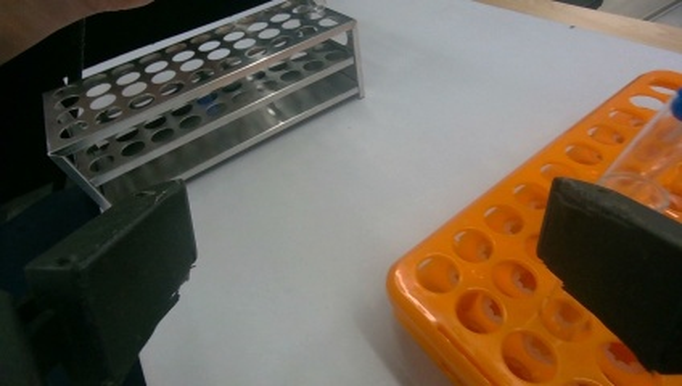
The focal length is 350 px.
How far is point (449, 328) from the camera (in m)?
0.136
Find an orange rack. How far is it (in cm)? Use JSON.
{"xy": [505, 332], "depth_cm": 13.3}
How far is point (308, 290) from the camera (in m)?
0.210
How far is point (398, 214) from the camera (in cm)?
24.0
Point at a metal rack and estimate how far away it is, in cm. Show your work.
Position in the image: (269, 61)
Opposite edges: (54, 159), (357, 43)
Apparent size = √((357 − 54)² + (159 − 43)²) = 324 px
Actual size ≈ 24.1 cm
Depth = focal length × actual size ÷ apparent size = 350 × 24.1 ÷ 324 = 26.0 cm
